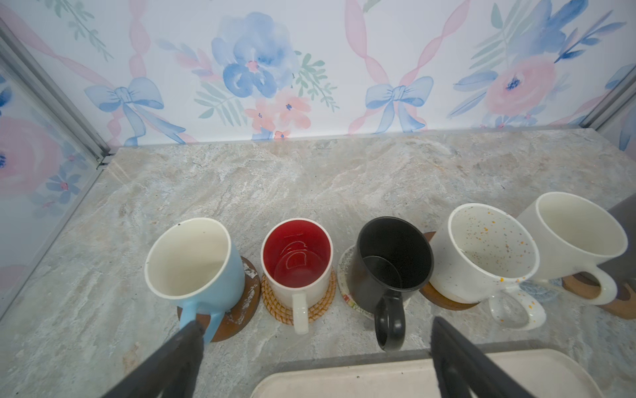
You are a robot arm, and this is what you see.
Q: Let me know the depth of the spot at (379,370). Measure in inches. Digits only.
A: 10.2
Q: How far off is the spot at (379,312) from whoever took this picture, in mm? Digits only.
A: 245
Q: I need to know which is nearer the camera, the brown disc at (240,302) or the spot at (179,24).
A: brown disc at (240,302)
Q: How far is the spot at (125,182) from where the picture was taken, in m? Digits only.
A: 0.442
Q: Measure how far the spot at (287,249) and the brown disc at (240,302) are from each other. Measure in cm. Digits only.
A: 8.9
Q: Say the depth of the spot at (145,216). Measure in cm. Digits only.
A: 39.5
